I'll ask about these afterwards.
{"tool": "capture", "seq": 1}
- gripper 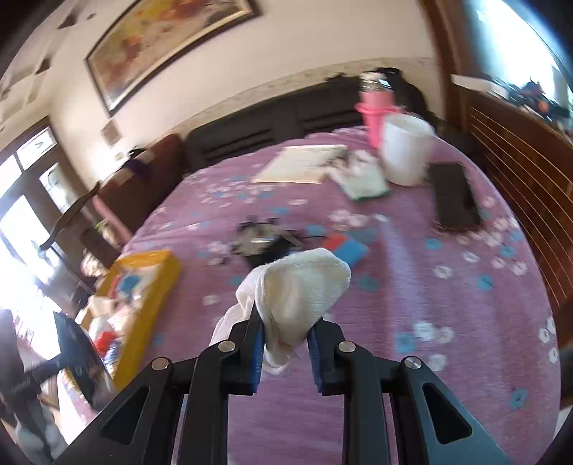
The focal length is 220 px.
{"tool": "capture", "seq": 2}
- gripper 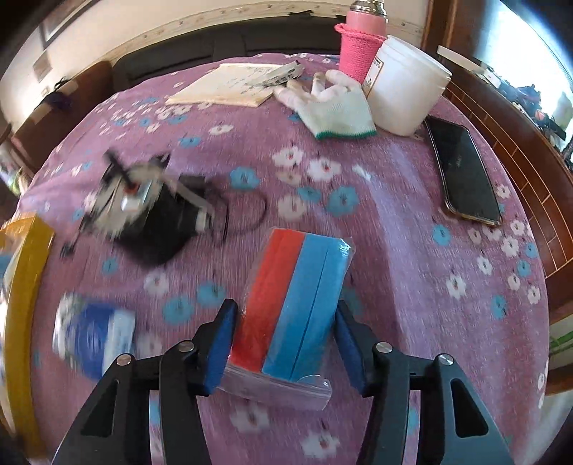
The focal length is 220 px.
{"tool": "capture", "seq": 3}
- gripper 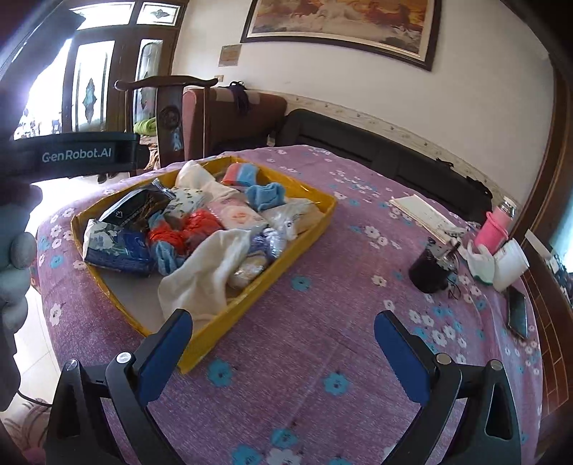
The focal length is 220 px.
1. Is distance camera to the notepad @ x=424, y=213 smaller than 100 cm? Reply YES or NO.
YES
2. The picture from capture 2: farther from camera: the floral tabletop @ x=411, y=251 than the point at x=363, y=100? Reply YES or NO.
NO
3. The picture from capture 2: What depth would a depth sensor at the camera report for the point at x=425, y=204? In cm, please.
16.3
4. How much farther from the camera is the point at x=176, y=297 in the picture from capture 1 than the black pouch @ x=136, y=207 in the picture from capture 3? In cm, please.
12.7
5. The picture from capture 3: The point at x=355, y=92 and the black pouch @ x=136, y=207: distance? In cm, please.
189.2
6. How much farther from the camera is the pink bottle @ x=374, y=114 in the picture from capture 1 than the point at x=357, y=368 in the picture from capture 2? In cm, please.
31.6
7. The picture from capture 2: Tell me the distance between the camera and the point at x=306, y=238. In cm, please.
12.0
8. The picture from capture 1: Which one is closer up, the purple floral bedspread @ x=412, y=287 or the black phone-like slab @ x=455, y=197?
purple floral bedspread
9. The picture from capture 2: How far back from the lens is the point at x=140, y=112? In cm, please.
27.9
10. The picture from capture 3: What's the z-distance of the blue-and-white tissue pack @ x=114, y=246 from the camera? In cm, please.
15.7
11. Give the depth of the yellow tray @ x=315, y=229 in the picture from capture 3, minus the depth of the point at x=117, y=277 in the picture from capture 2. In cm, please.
13.2
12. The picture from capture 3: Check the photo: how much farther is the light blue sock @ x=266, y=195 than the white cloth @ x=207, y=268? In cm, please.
9.5
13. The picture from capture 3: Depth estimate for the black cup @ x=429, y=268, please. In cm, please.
26.0
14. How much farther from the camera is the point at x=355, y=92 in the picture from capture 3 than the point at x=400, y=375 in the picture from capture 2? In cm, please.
136.0
